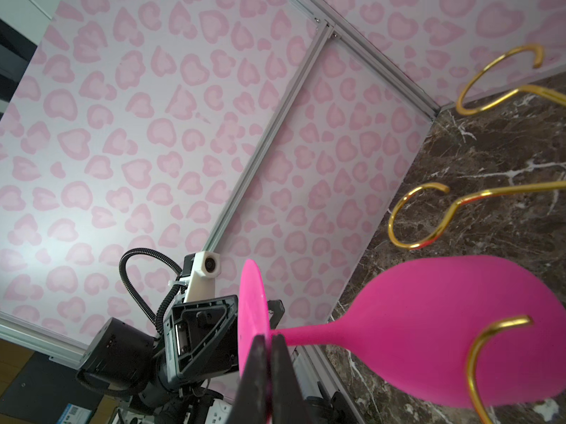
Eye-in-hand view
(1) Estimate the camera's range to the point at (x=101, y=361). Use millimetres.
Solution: 243 mm
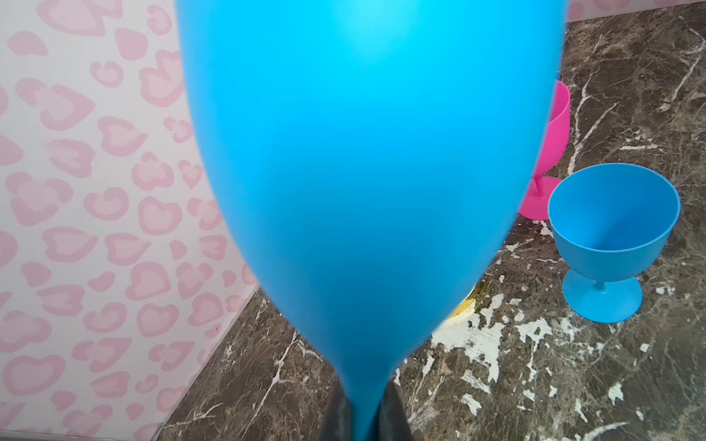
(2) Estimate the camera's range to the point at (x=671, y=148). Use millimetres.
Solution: 387 mm
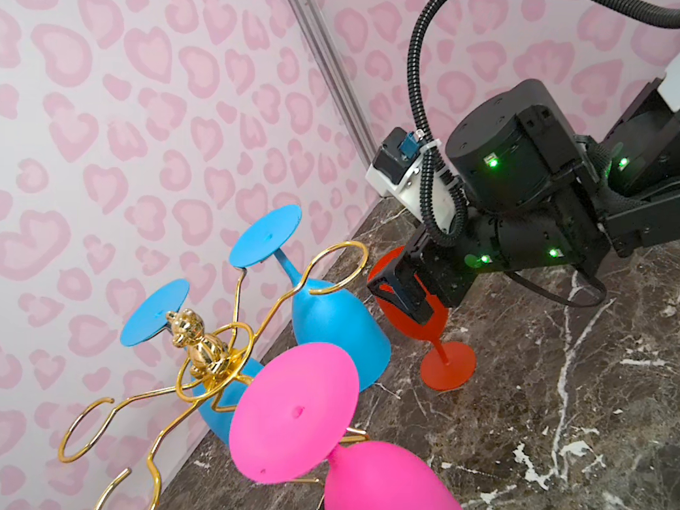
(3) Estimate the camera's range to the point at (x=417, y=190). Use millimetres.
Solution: 387 mm
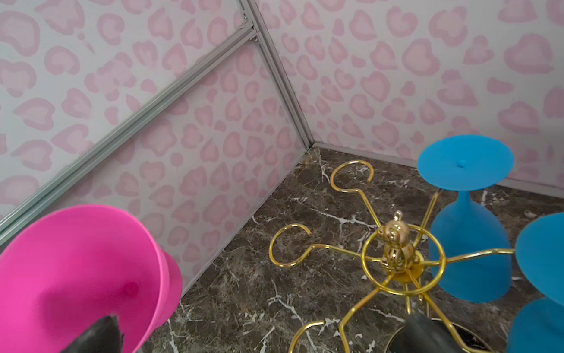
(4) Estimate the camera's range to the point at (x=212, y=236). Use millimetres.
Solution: 856 mm
